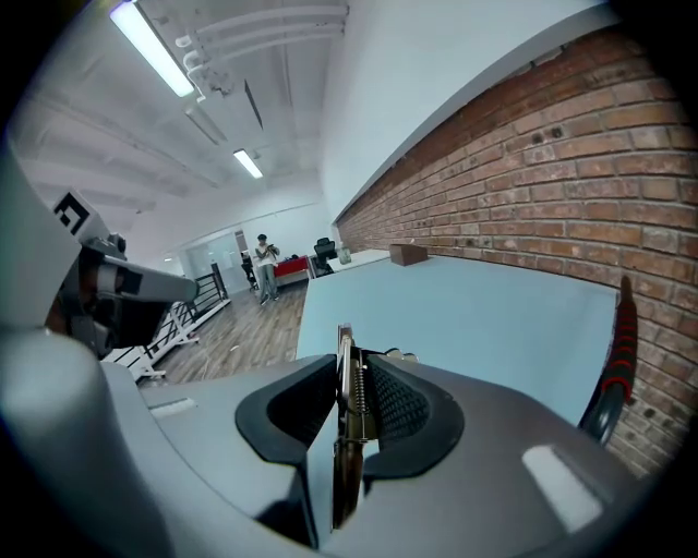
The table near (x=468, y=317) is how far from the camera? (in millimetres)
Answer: 320
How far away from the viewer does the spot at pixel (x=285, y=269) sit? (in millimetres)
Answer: 3709
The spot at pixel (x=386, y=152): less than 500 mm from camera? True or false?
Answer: false
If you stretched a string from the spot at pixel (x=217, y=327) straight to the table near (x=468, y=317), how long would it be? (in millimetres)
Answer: 3683
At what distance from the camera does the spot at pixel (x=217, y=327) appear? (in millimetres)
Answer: 2552
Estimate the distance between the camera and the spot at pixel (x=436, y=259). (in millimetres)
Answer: 830
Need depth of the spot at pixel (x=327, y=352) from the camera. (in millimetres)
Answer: 339
